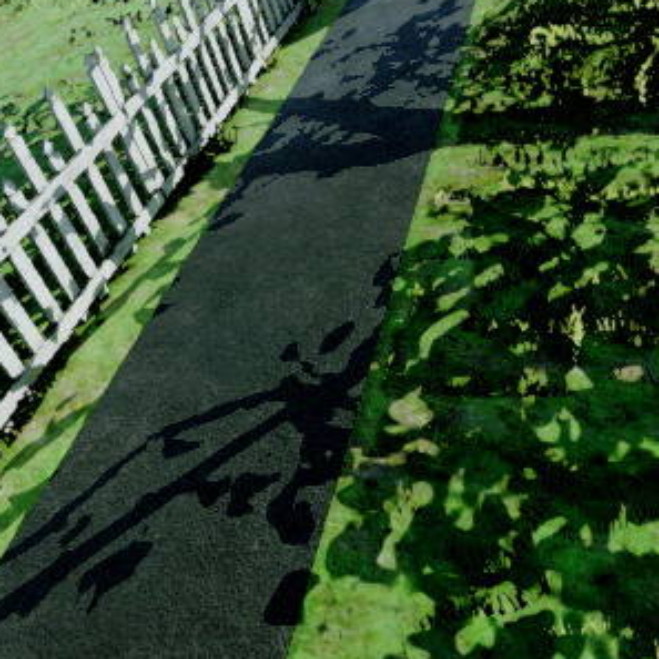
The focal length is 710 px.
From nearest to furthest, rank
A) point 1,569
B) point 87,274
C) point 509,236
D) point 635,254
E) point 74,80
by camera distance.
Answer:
1. point 1,569
2. point 635,254
3. point 509,236
4. point 87,274
5. point 74,80

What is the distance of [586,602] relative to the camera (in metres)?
2.21

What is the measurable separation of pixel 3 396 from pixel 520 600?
2.33 m

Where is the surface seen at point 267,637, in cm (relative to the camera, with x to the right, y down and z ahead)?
(-21, 92, 230)

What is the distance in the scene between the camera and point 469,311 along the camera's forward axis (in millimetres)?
3032

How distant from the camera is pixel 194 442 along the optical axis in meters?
2.95

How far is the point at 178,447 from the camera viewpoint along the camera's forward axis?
2.95 m

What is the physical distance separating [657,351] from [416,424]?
903 mm

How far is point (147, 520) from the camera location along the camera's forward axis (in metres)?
2.73

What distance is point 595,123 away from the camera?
155 inches

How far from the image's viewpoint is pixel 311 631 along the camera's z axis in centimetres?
230

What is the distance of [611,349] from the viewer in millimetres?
2826

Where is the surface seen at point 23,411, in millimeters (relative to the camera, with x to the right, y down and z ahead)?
(-1468, 380, 3289)

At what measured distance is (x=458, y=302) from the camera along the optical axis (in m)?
3.18

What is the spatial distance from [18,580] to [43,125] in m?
4.66

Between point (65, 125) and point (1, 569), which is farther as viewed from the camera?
point (65, 125)

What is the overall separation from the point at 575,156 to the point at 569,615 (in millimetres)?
2347

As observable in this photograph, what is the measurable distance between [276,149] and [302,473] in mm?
2619

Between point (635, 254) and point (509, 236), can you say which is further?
point (509, 236)

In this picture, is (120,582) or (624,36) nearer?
(120,582)

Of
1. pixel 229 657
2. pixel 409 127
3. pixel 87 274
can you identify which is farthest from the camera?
pixel 409 127

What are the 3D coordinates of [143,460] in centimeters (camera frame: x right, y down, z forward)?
(-79, 52, 295)

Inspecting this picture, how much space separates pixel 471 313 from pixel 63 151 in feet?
13.0
